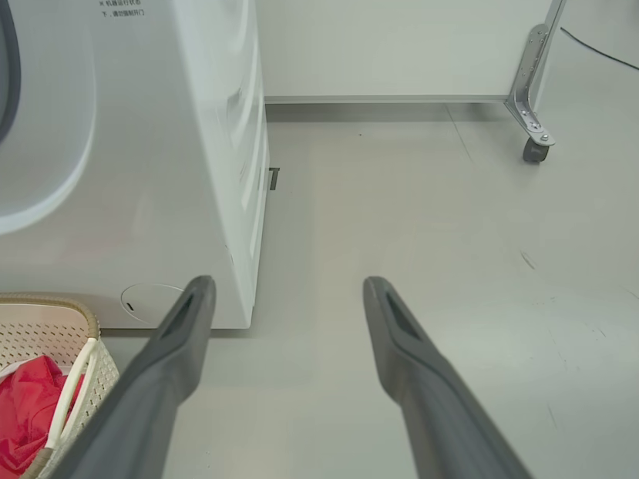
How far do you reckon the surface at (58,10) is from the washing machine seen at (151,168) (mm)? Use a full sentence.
Measured in 3D, the distance from the surface at (58,10) to the washing machine seen at (151,168) is 127mm.

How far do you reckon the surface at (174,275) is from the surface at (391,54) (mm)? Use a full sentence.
Measured in 3D, the distance from the surface at (174,275) to the surface at (391,54) is 712mm.

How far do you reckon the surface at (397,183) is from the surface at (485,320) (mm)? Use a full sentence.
Measured in 3D, the distance from the surface at (397,183) to the surface at (485,320) is 341mm.

